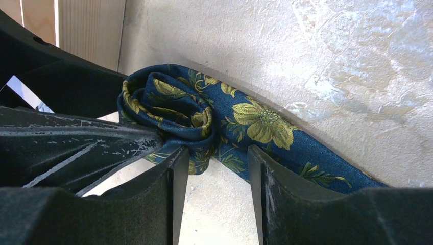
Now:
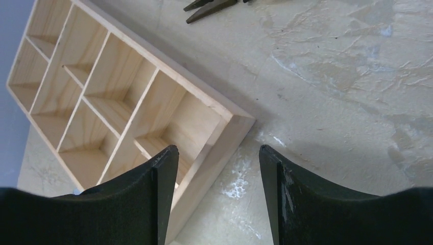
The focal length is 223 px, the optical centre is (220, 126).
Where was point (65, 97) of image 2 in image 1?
out of view
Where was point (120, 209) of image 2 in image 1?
on the gripper
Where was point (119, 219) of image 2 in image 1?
on the gripper
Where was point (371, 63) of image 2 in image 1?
out of view
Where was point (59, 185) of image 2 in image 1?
hidden
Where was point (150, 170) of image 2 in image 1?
on the gripper
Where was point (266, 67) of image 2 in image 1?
out of view
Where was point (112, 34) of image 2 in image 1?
out of view
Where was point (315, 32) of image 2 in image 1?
out of view
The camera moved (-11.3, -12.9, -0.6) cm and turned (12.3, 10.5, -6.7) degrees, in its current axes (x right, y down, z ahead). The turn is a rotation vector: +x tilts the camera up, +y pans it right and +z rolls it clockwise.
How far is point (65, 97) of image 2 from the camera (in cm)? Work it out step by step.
Match in image 1: out of view, so can't triangulate
Depth by eye ≈ 28.0 cm
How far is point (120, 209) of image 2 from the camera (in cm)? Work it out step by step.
Match in image 1: it moves with the camera, so can't triangulate
Depth by eye ≈ 6.5 cm
